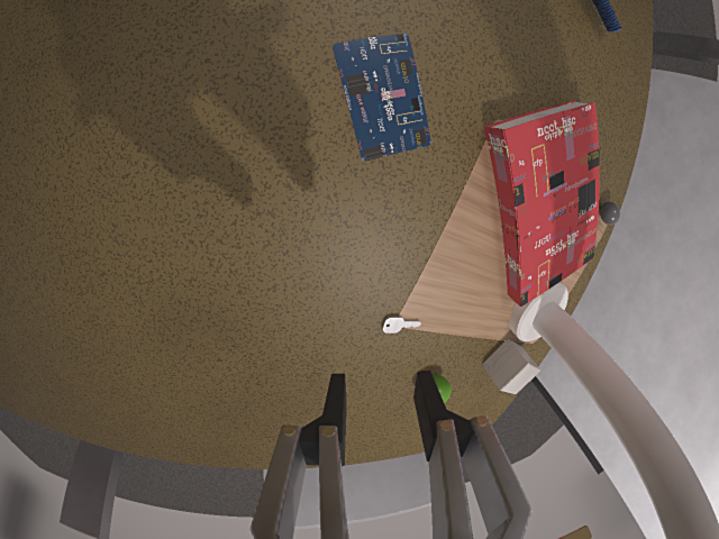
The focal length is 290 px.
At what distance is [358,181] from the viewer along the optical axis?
198 mm

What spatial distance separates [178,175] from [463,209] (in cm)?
22.2

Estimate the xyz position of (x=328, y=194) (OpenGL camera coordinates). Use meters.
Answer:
(-0.022, 0.053, -0.198)

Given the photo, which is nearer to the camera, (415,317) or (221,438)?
(415,317)

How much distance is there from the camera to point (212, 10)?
0.113m

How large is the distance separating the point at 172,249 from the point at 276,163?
0.105 m

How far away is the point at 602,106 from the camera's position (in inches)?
7.87

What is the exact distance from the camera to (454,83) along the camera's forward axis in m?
0.173

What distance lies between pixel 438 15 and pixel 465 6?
0.028m

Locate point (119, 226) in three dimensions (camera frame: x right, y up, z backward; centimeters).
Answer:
(-18.5, 3.3, -16.6)

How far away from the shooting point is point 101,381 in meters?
0.231

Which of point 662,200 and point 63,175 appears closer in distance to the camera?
point 63,175

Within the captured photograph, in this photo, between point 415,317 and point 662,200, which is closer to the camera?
point 415,317

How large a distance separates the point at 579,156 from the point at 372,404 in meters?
0.363

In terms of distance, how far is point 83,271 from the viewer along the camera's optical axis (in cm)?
17.1

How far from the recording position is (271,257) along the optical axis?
212 mm

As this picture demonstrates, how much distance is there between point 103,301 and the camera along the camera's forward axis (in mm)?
190
